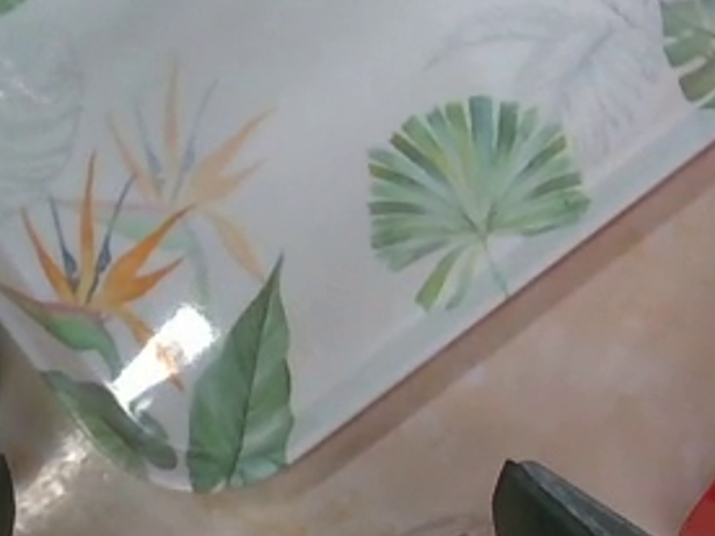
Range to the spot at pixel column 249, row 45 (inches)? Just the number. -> 13.2
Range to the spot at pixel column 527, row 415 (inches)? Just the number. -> 12.9
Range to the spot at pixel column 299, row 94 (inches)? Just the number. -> 13.1
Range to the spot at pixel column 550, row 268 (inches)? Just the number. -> 12.8
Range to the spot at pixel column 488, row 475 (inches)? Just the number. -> 12.7
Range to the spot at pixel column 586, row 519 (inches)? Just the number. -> 4.6
